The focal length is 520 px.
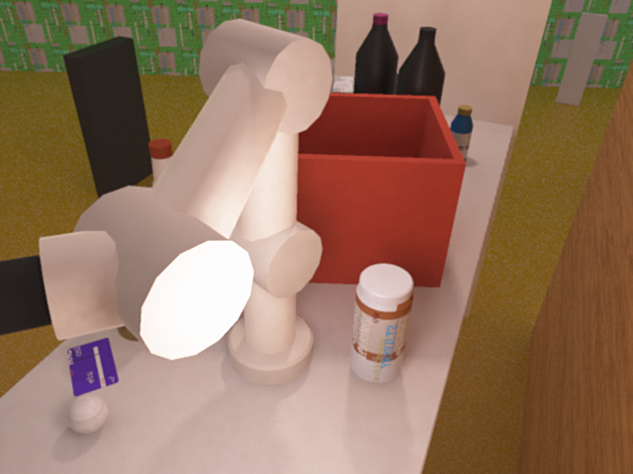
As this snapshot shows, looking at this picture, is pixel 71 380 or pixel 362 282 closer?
pixel 362 282

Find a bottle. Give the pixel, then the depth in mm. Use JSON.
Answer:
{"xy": [463, 128], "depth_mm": 1138}

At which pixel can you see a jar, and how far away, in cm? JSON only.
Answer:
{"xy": [381, 322], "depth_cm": 60.8}

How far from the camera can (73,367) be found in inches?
26.89

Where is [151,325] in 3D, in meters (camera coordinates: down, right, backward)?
(0.053, -0.098, -0.313)

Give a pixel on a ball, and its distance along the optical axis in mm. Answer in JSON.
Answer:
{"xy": [87, 414], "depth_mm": 584}

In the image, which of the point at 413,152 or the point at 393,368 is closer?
the point at 393,368

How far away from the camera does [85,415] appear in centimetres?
58.3

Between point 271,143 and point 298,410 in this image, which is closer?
point 271,143

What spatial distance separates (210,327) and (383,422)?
35.4cm

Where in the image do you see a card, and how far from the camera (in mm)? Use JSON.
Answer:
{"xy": [92, 366], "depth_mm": 685}

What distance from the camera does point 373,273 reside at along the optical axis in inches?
24.51

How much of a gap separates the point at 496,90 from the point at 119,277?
1.25 metres

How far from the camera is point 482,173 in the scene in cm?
116.0

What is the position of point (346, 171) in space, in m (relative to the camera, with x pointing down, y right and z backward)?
(-0.091, 0.042, -0.720)

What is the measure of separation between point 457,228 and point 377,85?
338 millimetres

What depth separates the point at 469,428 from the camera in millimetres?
1423

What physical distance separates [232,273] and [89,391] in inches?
16.45

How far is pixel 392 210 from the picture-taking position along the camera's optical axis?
2.477 feet

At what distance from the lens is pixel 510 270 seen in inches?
78.65

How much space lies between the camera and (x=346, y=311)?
2.574 feet
